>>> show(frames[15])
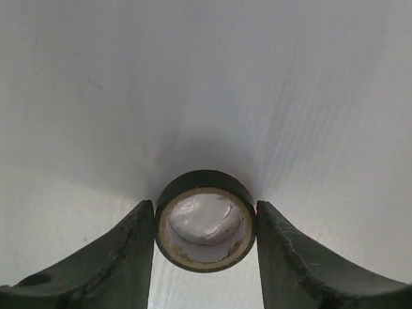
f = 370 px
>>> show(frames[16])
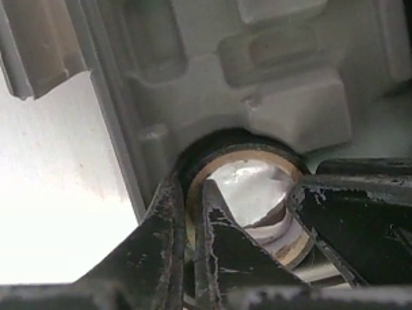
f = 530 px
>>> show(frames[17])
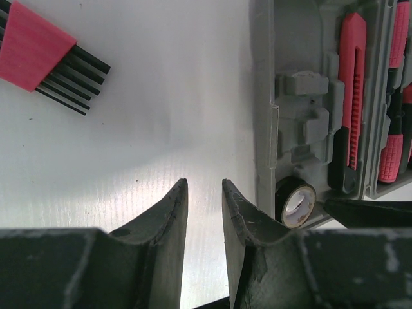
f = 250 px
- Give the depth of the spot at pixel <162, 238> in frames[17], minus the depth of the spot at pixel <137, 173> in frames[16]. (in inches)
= -2.6
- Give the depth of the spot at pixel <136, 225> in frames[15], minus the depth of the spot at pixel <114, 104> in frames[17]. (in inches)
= -1.3
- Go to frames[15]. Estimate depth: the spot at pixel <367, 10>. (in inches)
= 5.0
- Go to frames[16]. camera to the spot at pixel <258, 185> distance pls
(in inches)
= 5.5
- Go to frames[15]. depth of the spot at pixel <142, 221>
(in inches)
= 4.7
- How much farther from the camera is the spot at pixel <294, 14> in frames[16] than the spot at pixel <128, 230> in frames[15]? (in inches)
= 0.9
